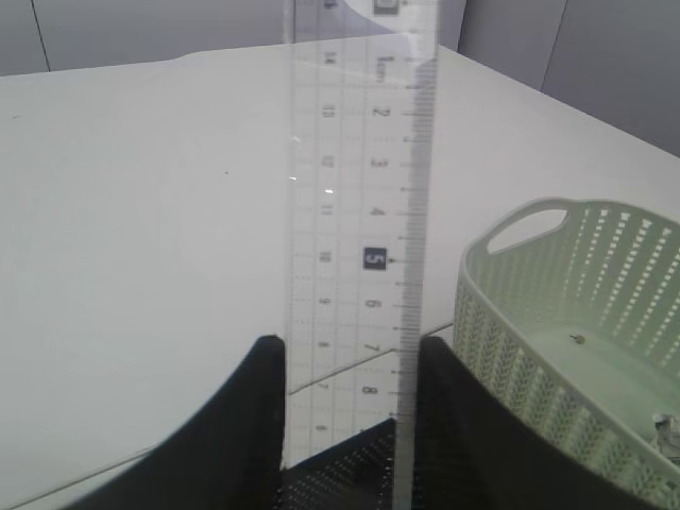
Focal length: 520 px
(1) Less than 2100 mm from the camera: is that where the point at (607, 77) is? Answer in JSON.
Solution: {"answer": true}
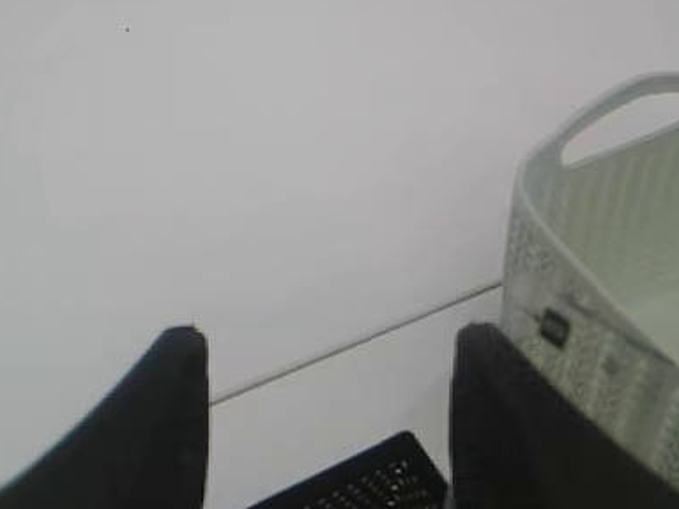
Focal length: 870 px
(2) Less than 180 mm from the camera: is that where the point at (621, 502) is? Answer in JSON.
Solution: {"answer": true}
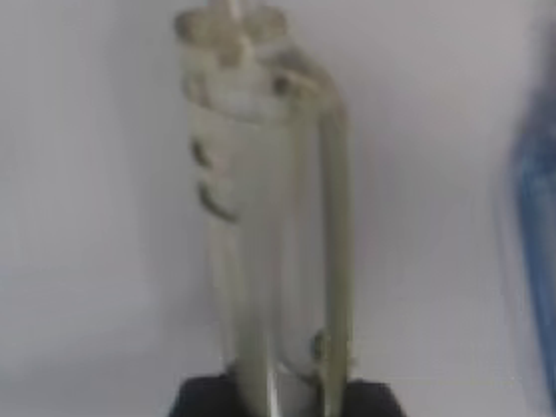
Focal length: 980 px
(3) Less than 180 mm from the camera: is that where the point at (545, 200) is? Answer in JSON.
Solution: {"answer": true}
